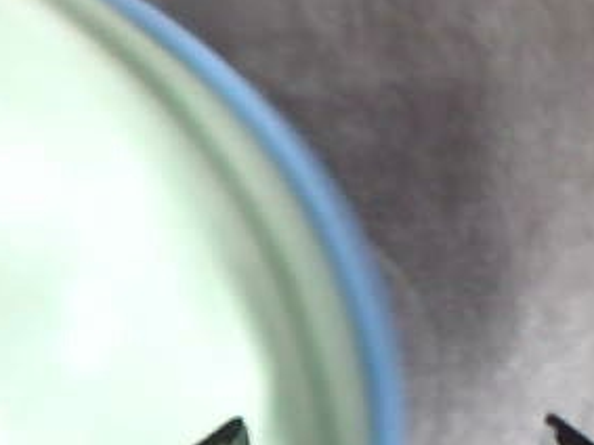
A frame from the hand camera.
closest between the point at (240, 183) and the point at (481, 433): The point at (240, 183).
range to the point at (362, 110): 7.0 inches.
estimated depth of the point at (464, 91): 6.7 inches.
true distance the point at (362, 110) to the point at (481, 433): 2.6 inches.
